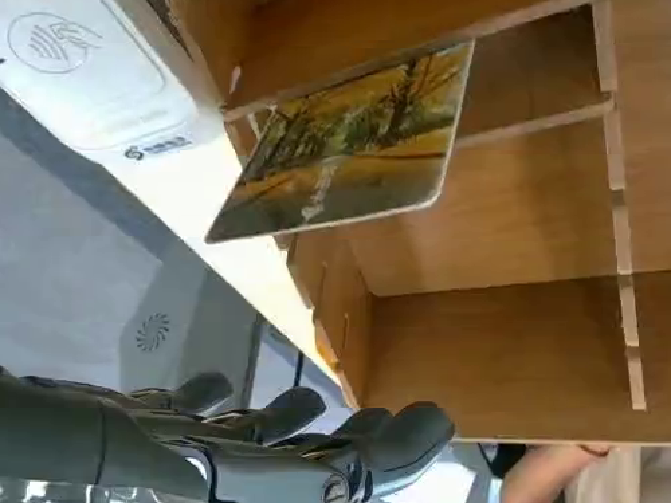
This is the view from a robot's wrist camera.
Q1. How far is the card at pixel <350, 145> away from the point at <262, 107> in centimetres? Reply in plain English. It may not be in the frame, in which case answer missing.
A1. Somewhere around 4.7 cm.

